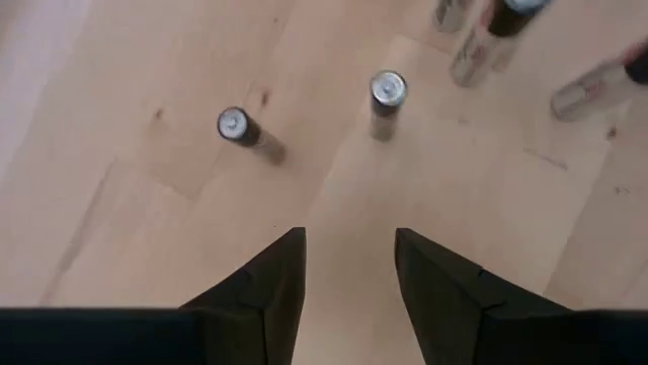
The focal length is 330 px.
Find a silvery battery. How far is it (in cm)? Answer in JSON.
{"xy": [441, 16], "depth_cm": 13.3}
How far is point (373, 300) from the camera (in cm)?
13.2
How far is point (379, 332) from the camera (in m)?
0.130
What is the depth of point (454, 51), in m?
0.139
